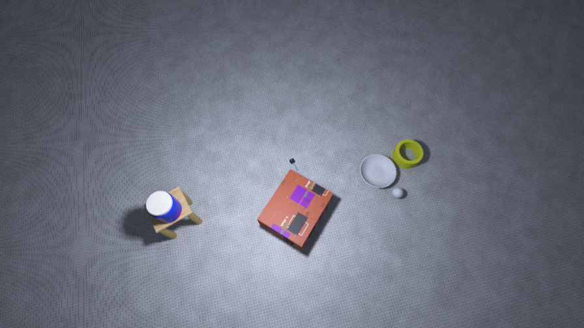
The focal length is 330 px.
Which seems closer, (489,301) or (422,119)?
(489,301)

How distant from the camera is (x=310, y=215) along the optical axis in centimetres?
107.0

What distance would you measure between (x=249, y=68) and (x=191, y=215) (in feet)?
2.30

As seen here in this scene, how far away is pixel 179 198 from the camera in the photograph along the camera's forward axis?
1.05 metres

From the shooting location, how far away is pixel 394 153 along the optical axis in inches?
48.15

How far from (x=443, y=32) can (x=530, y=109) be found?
49.4 centimetres

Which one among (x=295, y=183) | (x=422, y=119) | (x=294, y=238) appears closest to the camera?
(x=294, y=238)

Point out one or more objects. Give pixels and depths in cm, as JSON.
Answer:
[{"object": "jar", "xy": [163, 206], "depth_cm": 94.6}, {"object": "ball", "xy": [397, 192], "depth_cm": 115.4}, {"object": "box", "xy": [295, 209], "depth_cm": 107.8}]

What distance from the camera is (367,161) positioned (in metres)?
1.22

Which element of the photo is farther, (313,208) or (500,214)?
(500,214)

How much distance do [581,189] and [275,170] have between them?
3.660 feet

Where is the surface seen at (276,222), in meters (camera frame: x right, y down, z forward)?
(-0.050, 0.191, 1.061)

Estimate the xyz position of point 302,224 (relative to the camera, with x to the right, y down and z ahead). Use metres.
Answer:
(0.035, 0.197, 1.058)

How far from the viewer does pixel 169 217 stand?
38.43 inches

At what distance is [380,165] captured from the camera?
123.1 cm

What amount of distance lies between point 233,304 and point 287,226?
1.009 ft

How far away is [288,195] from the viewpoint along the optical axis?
1.10m

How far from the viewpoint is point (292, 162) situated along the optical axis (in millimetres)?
1242
